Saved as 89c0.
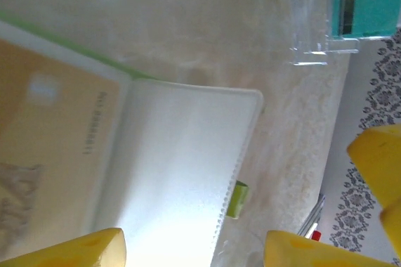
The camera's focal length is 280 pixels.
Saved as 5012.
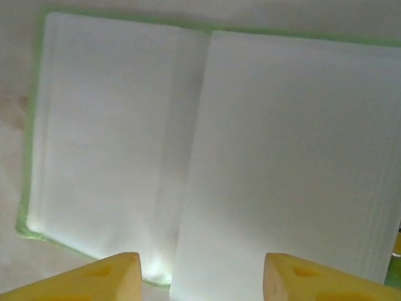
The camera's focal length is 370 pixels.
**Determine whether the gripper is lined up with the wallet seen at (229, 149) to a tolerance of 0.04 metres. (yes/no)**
yes

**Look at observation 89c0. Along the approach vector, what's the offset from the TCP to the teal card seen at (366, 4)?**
0.211 metres.

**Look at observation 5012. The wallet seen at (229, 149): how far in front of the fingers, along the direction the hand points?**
Around 0.032 metres to go.

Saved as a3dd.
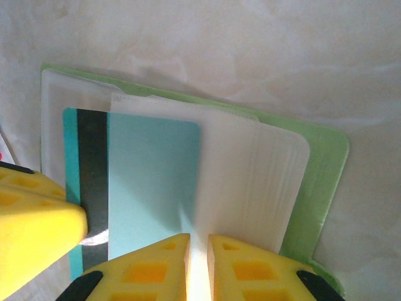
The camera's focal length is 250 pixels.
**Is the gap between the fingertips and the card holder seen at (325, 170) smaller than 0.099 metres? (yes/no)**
yes

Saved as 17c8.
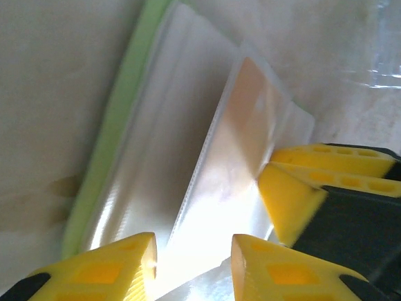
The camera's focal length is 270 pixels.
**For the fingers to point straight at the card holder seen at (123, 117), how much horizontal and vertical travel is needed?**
0.024 metres to the left and 0.041 metres up to line up with the card holder seen at (123, 117).

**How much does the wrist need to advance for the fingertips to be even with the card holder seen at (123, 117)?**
The card holder seen at (123, 117): 0.018 metres.

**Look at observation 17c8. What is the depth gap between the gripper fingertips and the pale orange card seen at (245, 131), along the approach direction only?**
Around 0.051 metres to go.

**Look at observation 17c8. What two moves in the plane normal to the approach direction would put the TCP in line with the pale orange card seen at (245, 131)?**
Go 0.024 metres to the right and 0.022 metres up.

